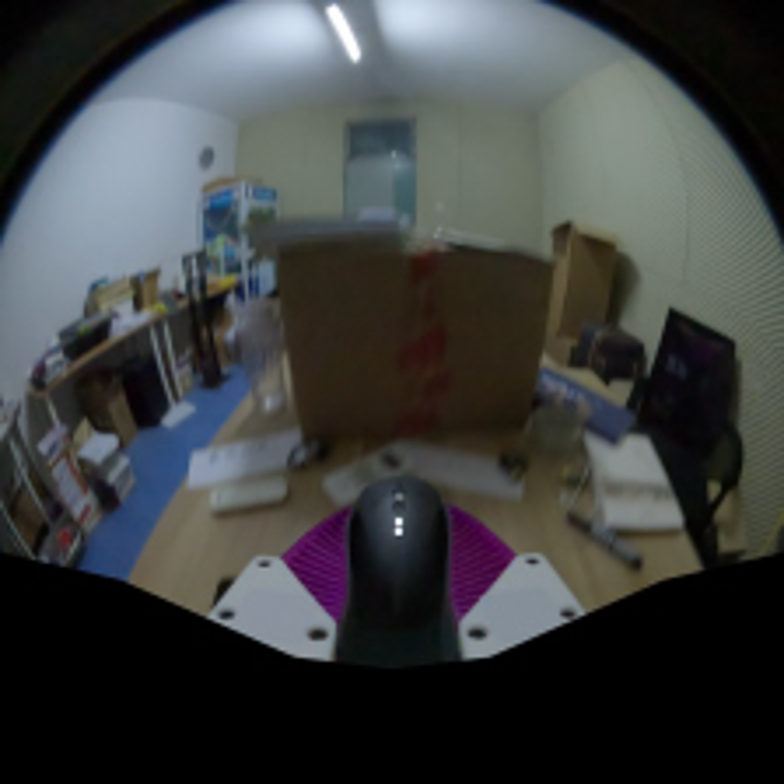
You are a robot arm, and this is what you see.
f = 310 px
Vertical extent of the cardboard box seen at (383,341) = 300mm.
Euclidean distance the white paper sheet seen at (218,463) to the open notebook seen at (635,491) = 670mm.
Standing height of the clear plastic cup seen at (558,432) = 50mm.
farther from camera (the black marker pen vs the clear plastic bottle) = The clear plastic bottle.
